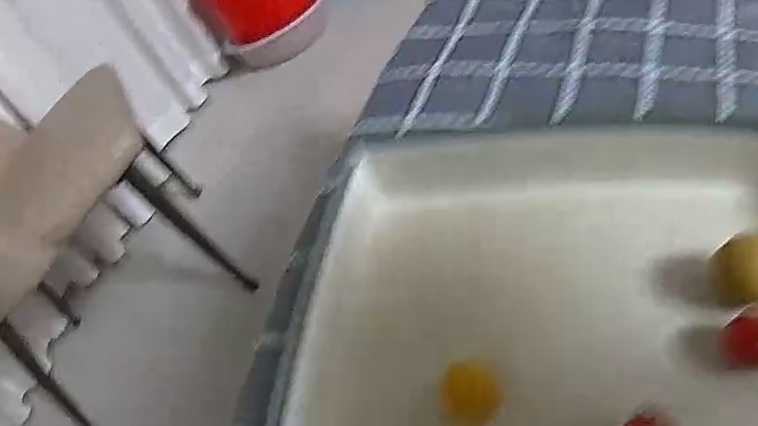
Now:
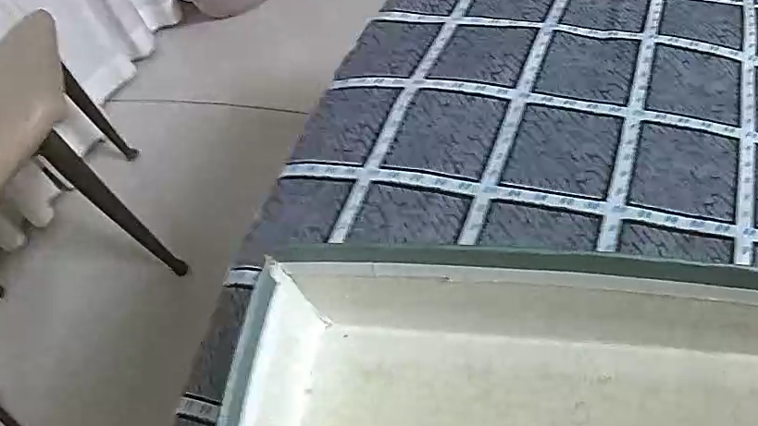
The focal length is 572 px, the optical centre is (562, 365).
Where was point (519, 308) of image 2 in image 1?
[496, 164]
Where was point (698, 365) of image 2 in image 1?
[610, 191]
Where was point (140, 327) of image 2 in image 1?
[215, 339]
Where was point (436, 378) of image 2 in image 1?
[452, 215]
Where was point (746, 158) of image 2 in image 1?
[649, 83]
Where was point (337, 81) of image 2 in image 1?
[382, 79]
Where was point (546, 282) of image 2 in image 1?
[507, 142]
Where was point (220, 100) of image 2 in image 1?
[274, 139]
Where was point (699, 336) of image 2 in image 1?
[605, 171]
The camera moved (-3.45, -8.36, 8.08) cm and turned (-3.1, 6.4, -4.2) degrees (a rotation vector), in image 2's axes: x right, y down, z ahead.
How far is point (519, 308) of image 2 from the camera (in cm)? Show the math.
Match in image 1: (496, 164)
Lens distortion: too large to triangulate
Estimated depth ≈ 13.4 cm
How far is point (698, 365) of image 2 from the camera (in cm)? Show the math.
Match in image 1: (610, 191)
Lens distortion: small
Without the rotation = (610, 191) rotated by (3.1, -6.4, 4.2) degrees = (560, 159)
Parallax in y = 159 - 365 = -206 px
Pixels from centre = 159 - 365 = -206 px
Depth = (focal length · move down - pixels from centre · move ahead) / parallax = (572 · (-8.36) - (-206) · 8.08) / (-206) = (-4781.92 - (-1664.48)) / (-206) = -3117.44 / (-206) = 15.1 cm
